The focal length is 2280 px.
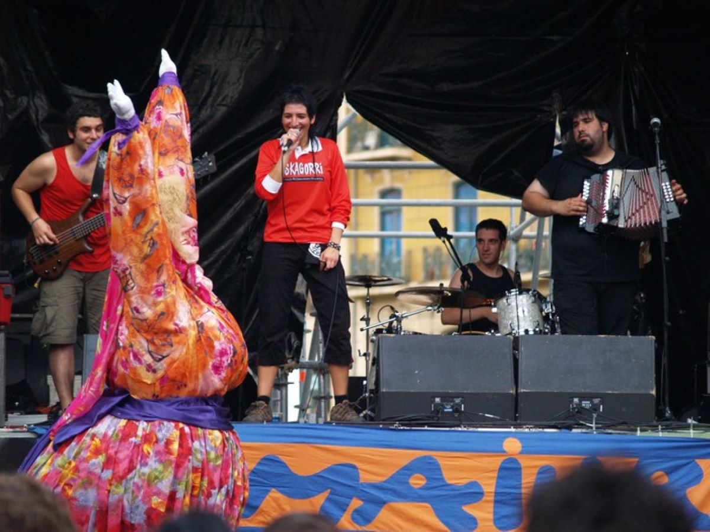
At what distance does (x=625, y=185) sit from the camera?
13656 millimetres

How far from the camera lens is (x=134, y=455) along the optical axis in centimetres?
701

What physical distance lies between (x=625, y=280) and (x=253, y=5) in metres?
3.66

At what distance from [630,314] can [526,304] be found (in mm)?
636

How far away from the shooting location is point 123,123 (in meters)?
7.07

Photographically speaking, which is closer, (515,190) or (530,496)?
(530,496)

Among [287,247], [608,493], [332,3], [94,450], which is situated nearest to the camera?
[608,493]

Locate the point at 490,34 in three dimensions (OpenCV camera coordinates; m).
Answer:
(0.97, -1.65, 16.20)

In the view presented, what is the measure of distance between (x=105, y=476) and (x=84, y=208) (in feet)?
21.5

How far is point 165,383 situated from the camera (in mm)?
7094

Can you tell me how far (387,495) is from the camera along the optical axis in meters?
11.5

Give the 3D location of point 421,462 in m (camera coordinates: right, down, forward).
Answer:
(0.34, 1.00, 11.53)

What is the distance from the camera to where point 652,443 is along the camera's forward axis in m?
11.4

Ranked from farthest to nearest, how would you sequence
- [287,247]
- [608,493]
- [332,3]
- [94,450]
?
[332,3] > [287,247] > [94,450] > [608,493]

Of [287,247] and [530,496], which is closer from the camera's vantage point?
[530,496]

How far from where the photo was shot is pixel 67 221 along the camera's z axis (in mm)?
13508

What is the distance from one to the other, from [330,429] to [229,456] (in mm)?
4331

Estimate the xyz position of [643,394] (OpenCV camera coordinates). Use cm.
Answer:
(162, 72, 1279)

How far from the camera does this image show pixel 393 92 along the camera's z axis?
16.0 meters

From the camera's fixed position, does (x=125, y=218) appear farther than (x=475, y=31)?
No

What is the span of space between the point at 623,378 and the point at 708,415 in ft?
2.94

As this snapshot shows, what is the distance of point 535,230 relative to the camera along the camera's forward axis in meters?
50.4

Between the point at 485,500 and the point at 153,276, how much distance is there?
4.75m
